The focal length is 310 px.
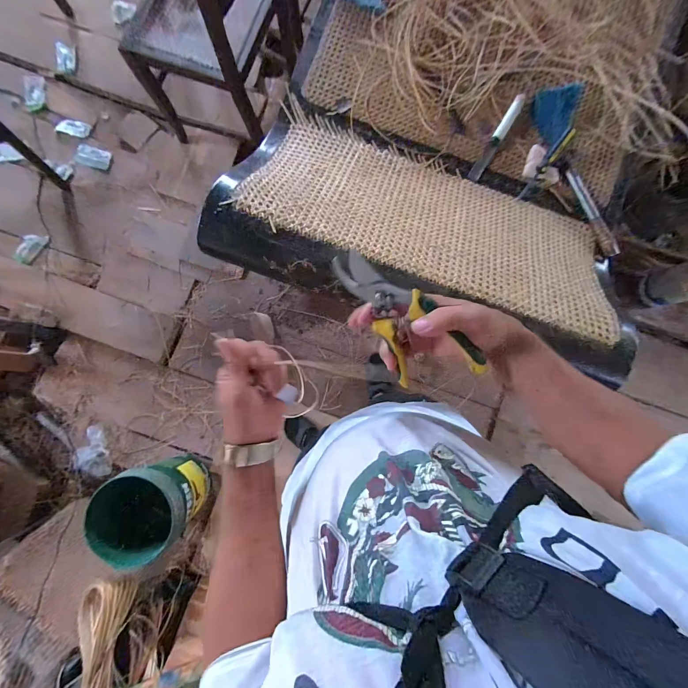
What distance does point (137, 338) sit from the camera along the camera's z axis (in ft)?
4.384

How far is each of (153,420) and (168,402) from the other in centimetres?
9.2

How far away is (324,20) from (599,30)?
57.4 cm

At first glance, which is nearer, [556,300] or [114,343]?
[556,300]

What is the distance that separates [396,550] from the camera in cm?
24.9

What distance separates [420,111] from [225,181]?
434 millimetres

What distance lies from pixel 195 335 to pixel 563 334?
1.319 metres

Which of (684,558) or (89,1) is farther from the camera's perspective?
(89,1)

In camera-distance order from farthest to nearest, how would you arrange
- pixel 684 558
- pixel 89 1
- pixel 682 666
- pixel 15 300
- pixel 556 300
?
pixel 89 1, pixel 15 300, pixel 556 300, pixel 684 558, pixel 682 666

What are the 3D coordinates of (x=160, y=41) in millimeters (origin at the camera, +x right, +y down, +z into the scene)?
(-598, -987, 1011)

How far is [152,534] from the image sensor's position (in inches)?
44.26

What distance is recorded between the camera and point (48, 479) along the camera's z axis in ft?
4.275

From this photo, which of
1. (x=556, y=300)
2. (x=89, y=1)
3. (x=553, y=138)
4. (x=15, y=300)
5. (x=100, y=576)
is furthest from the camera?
(x=89, y=1)

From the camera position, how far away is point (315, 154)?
629 millimetres

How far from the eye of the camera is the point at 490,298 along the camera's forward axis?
1.685 feet

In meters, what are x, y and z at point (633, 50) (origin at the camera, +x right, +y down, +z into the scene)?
(0.608, -0.617, 0.652)

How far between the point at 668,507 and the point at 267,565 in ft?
1.211

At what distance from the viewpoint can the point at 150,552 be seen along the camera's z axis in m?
1.112

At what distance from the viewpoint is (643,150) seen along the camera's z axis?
66.9cm

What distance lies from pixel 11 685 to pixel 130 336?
3.553 ft

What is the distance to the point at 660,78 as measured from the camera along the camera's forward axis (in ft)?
2.127

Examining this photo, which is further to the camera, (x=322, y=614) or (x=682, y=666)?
(x=322, y=614)

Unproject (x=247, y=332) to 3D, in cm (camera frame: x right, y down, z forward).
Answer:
(-42.2, -5.1, 135.7)
